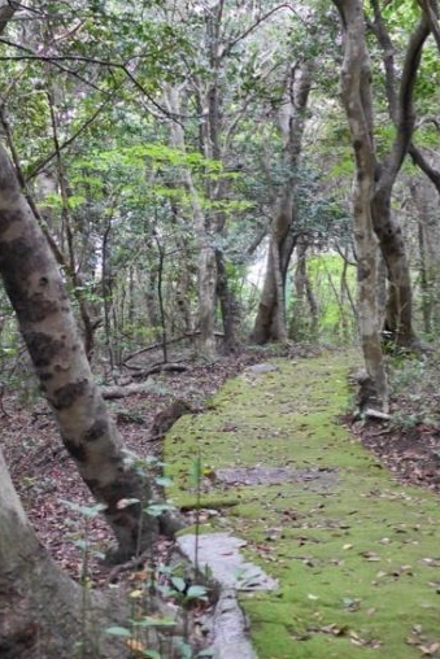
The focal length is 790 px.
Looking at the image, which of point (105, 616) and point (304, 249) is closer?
point (105, 616)

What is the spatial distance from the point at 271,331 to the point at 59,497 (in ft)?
39.1

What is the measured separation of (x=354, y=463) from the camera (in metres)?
8.04

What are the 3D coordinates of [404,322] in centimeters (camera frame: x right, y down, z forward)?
(292, -11, 1254)

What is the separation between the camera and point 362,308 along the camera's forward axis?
29.9 feet

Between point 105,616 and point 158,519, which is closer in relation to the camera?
point 105,616

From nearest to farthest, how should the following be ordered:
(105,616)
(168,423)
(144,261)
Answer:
(105,616), (168,423), (144,261)

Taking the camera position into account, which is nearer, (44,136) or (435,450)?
(435,450)

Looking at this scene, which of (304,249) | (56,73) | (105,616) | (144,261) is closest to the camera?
(105,616)

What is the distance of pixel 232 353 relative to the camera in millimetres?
18665

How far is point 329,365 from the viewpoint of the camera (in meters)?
16.2

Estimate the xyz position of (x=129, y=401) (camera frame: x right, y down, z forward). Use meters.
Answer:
(-1.44, 1.14, 12.66)

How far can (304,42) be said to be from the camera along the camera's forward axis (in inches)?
603

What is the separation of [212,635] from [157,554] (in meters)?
1.43

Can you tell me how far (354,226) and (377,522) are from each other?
12.8 feet

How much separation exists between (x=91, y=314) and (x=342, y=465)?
7844 mm

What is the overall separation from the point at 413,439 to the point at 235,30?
41.5ft

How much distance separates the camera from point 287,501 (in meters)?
6.77

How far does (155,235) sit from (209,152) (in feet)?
8.69

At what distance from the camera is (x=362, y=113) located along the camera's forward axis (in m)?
8.60

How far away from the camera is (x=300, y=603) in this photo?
4394 millimetres

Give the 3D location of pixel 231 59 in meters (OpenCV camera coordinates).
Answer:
(0.28, -6.36, 18.58)

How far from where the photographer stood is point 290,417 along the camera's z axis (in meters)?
10.8
